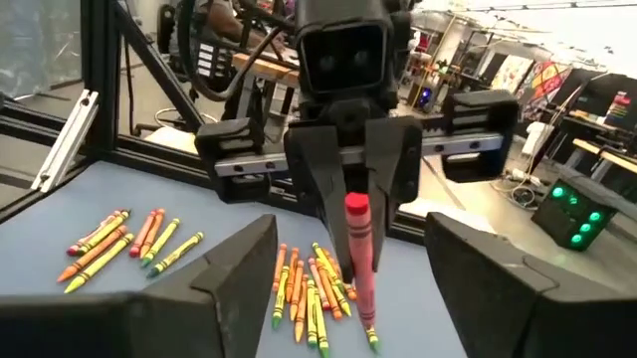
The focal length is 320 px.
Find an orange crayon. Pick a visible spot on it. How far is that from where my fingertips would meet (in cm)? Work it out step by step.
Where the fingertips would meet: pixel (348, 231), depth ≈ 10.9 cm
Orange crayon: pixel (74, 268), depth ≈ 31.5 cm
Forward = object depth − fingertip depth = 31.5 − 10.9 = 20.6 cm
Right of the fingertips ≈ -25.0 cm
Down from the fingertips ≈ 7.3 cm
Distance = √(forward² + right² + down²) = √(20.6² + (-25.0)² + 7.3²) = 33.2 cm
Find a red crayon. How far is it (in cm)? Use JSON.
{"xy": [356, 200], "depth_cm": 11.6}
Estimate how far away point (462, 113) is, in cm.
18.8
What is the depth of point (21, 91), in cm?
222.4
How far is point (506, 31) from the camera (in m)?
4.343
